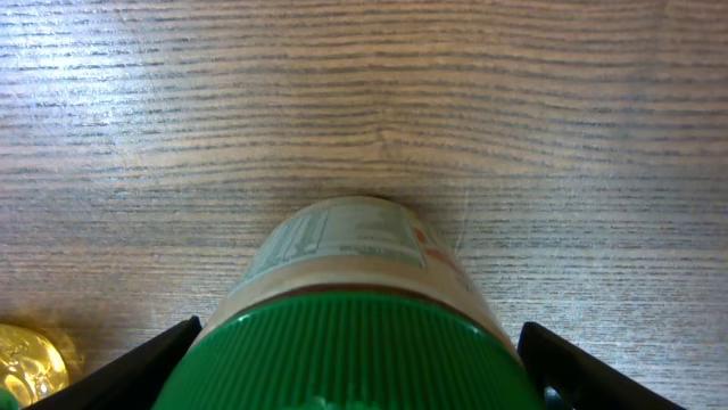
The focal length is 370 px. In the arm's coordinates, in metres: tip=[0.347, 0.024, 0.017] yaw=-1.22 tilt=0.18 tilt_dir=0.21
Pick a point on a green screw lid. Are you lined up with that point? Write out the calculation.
Green screw lid: pixel (353, 351)
Going straight down, the gripper lands at: (358, 287)
Offset right in the image: about -0.002 m
Offset up in the image: about 0.022 m (as if seen from straight overhead; perspective puts the point's pixel below the landing spot)
Image right, in the arm's axes = (cos(yaw), sin(yaw)) = (cos(-1.22), sin(-1.22)) = (0.344, -0.939)
Image up, in the arm's axes = (-sin(yaw), cos(yaw)) = (0.939, 0.344)
Move = offset right * image right + offset up * image up = -0.002 * (0.344, -0.939) + 0.022 * (0.939, 0.344) = (0.020, 0.009) m
New position = tip + move = (0.347, 0.024) + (0.020, 0.009) = (0.367, 0.033) m
Length of the move = sqrt(0.020^2 + 0.009^2) = 0.022 m
Lined up (within 0.02 m)? 0.022 >= 0.02, so no
